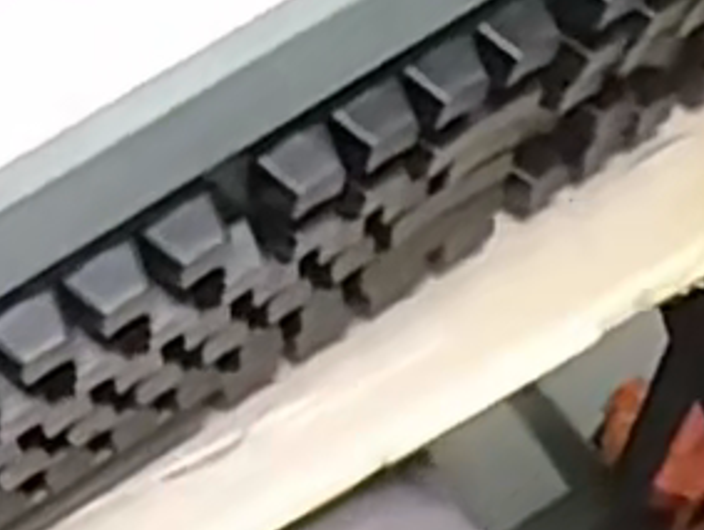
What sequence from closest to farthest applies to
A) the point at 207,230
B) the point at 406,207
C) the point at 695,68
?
the point at 207,230 → the point at 406,207 → the point at 695,68

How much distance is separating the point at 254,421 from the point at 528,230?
0.324 feet

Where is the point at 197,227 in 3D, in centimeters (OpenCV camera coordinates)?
(-3.2, -0.8, 33.6)

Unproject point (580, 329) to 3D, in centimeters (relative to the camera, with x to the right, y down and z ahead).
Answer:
(6.4, 1.8, 47.1)

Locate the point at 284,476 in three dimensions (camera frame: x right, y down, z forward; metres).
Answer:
(-0.018, 0.058, 0.449)

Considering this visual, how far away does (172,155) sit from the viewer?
336 millimetres

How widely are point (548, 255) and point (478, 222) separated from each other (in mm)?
35

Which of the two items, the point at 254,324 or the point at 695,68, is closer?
the point at 254,324

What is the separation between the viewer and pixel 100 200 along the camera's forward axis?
0.33 meters

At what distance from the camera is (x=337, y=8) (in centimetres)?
35.2

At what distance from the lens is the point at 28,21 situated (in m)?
0.51

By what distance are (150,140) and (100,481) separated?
0.12 m

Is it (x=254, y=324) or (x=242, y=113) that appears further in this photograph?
(x=254, y=324)

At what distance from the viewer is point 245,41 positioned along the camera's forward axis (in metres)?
0.35

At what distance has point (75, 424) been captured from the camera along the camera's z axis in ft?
1.26

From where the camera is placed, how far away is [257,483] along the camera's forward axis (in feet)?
1.47

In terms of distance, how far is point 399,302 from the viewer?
18.38 inches

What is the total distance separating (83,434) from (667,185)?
0.20 meters

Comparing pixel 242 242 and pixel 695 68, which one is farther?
pixel 695 68

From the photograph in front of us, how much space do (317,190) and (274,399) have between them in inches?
4.81

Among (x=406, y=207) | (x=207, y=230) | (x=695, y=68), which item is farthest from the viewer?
(x=695, y=68)

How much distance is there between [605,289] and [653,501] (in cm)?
55.0

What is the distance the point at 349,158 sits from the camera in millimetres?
348
